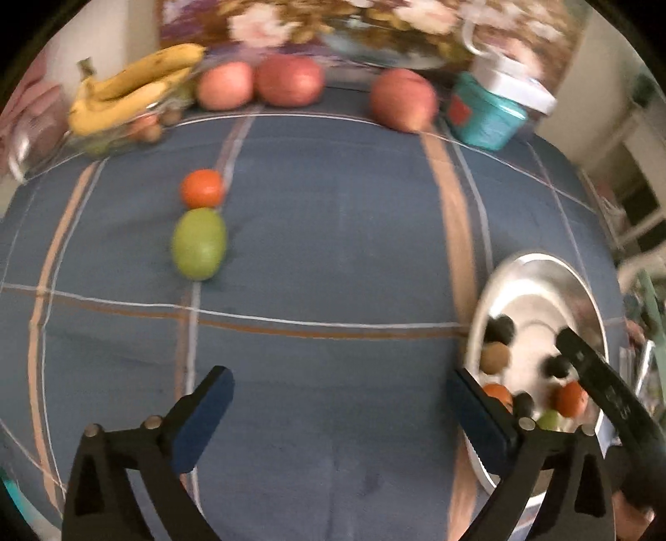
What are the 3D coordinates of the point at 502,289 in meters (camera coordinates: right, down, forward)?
(0.138, -0.002, 0.181)

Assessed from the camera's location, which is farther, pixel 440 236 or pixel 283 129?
pixel 283 129

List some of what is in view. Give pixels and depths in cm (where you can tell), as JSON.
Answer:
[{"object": "floral painting", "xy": [291, 20]}, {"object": "small tangerine", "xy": [202, 188], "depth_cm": 16.6}, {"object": "blue plaid bed cover", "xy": [333, 249], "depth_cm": 18.8}, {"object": "teal box", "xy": [487, 112], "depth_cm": 20.5}]

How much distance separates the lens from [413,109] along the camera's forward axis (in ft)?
0.68

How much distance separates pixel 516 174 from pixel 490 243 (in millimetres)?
161

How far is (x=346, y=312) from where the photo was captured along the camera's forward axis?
6.95 inches

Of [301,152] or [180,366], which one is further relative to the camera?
[301,152]

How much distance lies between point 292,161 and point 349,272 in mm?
118

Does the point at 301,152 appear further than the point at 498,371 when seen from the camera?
Yes

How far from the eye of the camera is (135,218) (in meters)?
0.18

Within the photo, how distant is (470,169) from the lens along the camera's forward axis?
9.34 inches

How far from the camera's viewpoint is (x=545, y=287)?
20.0 cm

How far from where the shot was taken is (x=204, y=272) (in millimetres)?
155

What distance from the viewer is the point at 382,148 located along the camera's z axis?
0.746 feet

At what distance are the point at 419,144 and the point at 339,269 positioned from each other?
0.18 meters

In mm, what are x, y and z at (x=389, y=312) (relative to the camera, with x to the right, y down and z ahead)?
(38, 15, 180)

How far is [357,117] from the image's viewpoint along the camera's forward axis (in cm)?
24.4

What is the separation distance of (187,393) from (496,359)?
0.739 ft
